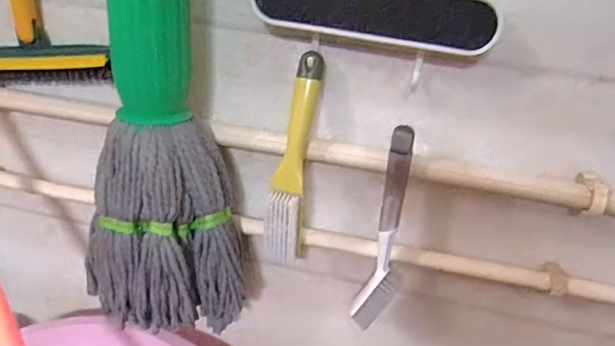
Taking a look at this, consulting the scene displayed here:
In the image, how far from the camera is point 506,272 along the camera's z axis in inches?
21.18

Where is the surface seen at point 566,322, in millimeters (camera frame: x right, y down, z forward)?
(315, 181, 565)

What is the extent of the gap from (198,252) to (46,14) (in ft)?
1.061

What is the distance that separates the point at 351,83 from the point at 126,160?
24.2cm

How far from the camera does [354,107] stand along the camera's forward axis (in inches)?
19.86

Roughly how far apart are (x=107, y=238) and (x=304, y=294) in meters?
0.281

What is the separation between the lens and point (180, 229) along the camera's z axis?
0.504m

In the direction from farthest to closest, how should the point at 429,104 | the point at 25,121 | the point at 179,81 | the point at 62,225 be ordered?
the point at 62,225, the point at 25,121, the point at 429,104, the point at 179,81

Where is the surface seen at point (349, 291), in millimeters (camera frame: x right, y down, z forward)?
(57, 160, 629)

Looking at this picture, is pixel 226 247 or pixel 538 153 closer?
pixel 538 153

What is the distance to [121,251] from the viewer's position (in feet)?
1.632

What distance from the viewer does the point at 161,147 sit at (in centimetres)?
44.7

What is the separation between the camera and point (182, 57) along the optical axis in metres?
0.437

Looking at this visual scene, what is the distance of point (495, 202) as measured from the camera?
1.699 ft

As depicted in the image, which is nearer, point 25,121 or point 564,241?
point 564,241

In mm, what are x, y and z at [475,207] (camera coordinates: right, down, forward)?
(191, 40, 529)

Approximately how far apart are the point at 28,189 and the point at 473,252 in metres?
0.568

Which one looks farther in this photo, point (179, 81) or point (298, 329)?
point (298, 329)

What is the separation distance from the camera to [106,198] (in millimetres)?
478

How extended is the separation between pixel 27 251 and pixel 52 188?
0.183 m

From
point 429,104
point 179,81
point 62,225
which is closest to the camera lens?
point 179,81

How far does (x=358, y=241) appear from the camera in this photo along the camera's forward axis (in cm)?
57.6

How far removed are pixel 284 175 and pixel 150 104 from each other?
147 millimetres
